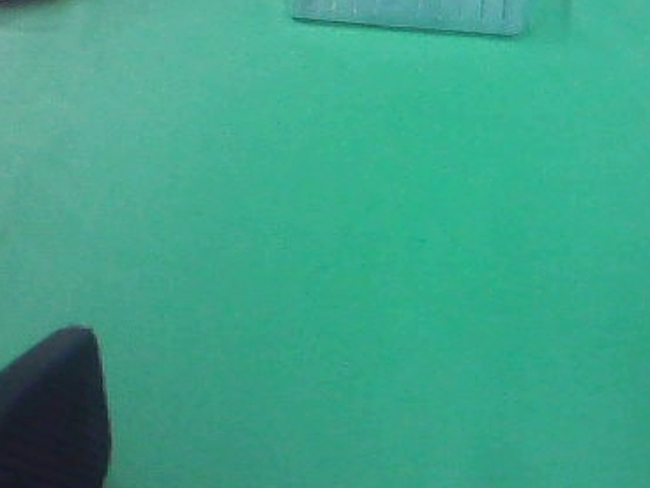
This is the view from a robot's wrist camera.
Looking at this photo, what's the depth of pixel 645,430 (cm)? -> 33.0 centimeters
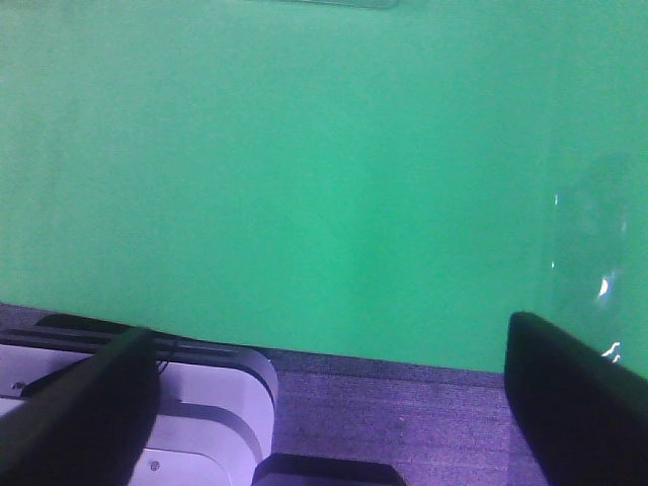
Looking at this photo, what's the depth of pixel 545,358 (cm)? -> 10.2 centimeters
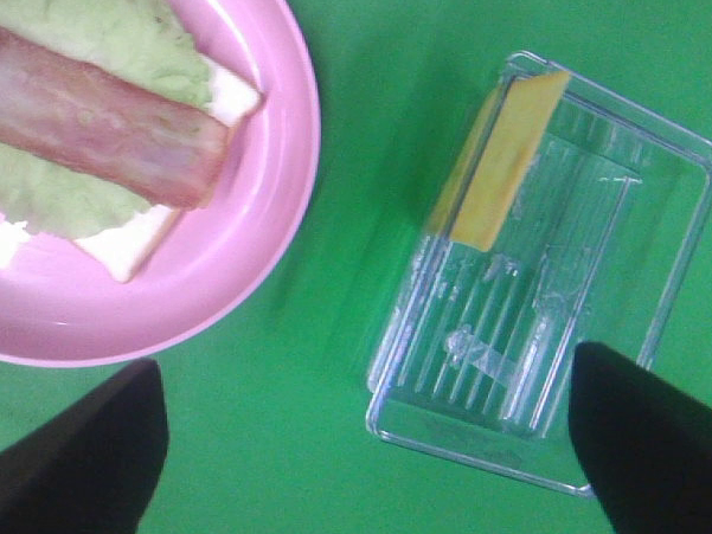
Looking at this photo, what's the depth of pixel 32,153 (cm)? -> 25.4 centimeters
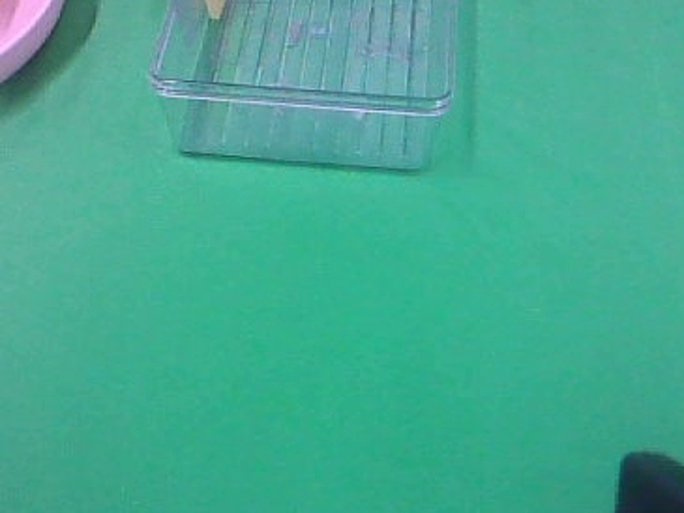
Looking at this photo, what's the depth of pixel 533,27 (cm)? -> 50.6 centimeters
